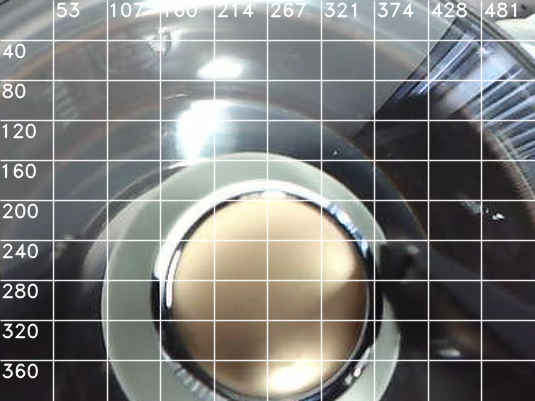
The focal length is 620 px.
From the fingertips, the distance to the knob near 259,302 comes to 2 cm.
